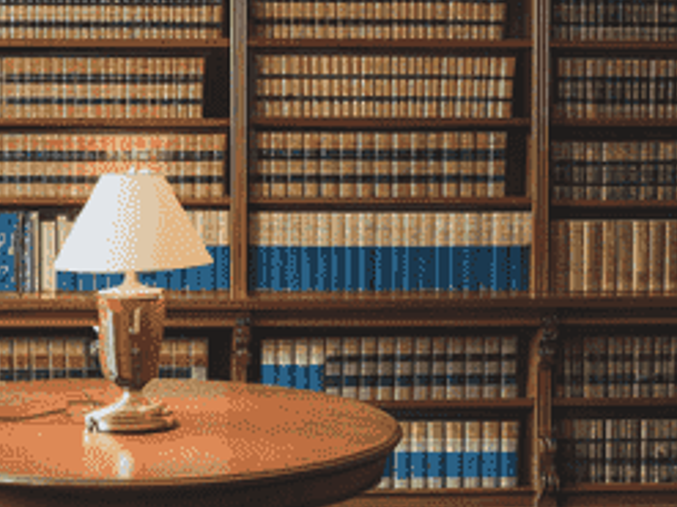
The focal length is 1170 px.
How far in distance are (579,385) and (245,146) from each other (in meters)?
1.57

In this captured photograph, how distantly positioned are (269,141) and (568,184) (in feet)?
3.80

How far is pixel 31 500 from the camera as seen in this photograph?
2.43m

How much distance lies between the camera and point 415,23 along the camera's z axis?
14.9 ft

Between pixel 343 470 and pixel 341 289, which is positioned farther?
pixel 341 289

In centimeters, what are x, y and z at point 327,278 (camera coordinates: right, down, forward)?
(-5, 9, 448)

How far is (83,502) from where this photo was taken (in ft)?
8.00

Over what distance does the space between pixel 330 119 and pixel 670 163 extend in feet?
4.33

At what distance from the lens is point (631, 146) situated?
186 inches

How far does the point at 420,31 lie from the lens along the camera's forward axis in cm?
455

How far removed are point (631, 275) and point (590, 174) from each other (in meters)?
0.41

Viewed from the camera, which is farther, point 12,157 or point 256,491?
point 12,157

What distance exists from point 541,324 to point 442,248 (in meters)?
0.45

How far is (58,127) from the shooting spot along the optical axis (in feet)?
14.2

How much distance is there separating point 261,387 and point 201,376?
941mm

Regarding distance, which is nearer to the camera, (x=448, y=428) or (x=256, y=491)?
(x=256, y=491)

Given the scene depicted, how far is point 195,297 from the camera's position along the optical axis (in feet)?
14.1

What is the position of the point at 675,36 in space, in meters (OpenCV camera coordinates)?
(1.26, -0.83, 4.72)

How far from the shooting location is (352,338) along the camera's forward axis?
451 centimetres

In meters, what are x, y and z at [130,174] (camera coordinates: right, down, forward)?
(-0.50, -0.19, 2.76)

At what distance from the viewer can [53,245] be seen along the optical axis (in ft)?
14.1
